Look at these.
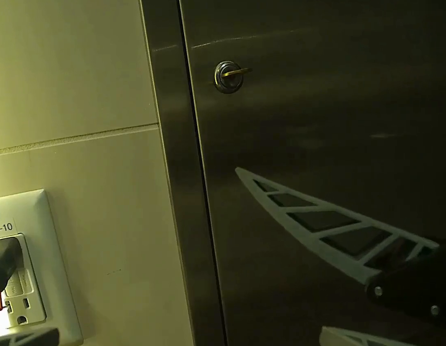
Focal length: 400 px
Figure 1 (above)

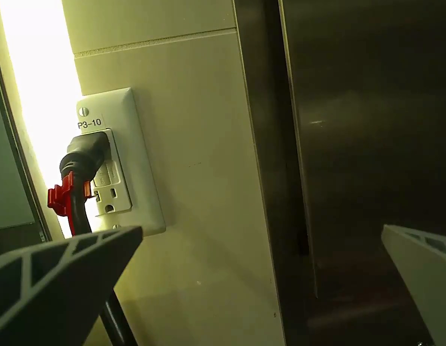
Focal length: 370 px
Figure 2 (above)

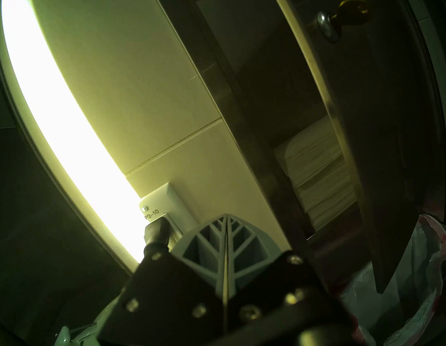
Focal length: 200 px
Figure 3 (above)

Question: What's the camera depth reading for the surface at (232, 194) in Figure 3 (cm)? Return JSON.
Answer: {"estimate_cm": 23.2}

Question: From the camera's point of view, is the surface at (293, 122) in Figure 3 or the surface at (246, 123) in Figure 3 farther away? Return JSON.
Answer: {"estimate": "surface at (293, 122) in Figure 3"}

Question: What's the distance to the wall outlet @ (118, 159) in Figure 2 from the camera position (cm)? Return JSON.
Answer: {"estimate_cm": 28.2}

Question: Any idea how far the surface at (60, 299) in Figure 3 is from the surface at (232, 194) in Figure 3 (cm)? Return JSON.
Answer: {"estimate_cm": 109.4}

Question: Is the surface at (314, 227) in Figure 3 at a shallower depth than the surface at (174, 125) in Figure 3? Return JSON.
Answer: {"estimate": false}

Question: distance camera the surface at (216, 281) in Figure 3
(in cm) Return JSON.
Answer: {"estimate_cm": 7.0}

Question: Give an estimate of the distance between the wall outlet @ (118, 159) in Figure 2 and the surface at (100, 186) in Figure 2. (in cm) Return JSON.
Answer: {"estimate_cm": 2.6}

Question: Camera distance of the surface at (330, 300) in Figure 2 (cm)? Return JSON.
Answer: {"estimate_cm": 39.1}

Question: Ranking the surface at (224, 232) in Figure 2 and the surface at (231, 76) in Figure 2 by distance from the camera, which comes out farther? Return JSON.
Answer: {"estimate": "surface at (224, 232) in Figure 2"}

